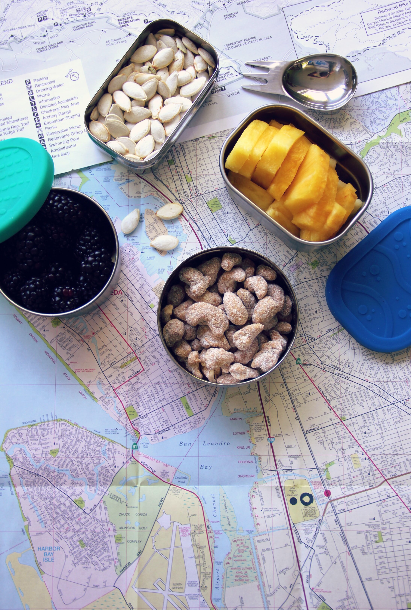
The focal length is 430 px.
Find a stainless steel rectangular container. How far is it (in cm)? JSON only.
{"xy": [186, 116], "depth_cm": 30.2}
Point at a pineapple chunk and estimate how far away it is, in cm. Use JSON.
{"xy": [308, 180], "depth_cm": 27.3}
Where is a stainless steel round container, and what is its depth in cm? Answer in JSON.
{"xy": [220, 253], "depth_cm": 29.8}
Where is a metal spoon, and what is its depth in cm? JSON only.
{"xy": [308, 80], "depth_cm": 31.8}
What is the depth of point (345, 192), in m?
0.284
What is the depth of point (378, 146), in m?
0.323
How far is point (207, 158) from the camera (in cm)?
32.1
